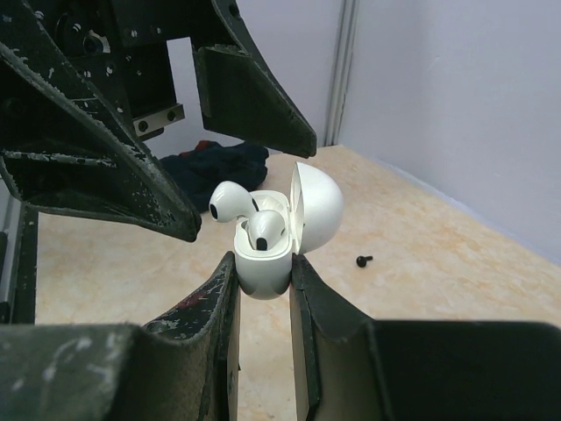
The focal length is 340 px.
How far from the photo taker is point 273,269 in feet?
0.376

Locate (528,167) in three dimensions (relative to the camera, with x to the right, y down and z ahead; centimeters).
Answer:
(40.9, -7.6, 56.0)

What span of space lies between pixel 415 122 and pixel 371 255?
37.1 centimetres

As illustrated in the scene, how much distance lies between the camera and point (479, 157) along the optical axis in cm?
63.3

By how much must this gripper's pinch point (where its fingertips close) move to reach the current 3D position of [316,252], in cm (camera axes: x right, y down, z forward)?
(5.8, 3.9, 37.7)

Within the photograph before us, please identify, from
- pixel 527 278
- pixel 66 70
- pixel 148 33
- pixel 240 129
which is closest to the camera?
pixel 66 70

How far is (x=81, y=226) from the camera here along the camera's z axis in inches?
21.27

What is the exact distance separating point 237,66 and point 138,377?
16.1 cm

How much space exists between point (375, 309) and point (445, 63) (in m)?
0.499

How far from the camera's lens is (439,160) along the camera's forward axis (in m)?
0.709

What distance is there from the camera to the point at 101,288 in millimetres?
433

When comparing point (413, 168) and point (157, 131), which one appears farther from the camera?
point (413, 168)

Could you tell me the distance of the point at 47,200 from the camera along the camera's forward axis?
13.7cm

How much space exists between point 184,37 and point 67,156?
0.097m

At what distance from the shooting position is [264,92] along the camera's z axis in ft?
0.554

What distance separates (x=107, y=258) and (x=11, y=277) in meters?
0.114

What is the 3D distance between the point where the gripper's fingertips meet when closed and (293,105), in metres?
0.075

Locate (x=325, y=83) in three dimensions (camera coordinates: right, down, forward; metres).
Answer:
(0.118, -0.338, 0.895)

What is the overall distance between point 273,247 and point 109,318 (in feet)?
1.172

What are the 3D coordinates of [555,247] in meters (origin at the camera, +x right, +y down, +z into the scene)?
(0.445, 0.056, 0.549)

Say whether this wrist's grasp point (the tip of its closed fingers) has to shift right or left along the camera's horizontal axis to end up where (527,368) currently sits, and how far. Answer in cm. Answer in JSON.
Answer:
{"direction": "right", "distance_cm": 2.6}

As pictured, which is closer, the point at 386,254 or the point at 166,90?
the point at 166,90

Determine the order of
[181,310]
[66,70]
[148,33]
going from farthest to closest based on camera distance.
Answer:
1. [148,33]
2. [66,70]
3. [181,310]

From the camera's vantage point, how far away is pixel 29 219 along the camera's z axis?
557mm

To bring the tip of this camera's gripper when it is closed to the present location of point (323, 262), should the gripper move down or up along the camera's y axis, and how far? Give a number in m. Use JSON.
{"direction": "down", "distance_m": 0.052}

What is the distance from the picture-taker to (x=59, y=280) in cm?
44.0

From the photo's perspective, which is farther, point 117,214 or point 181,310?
point 117,214
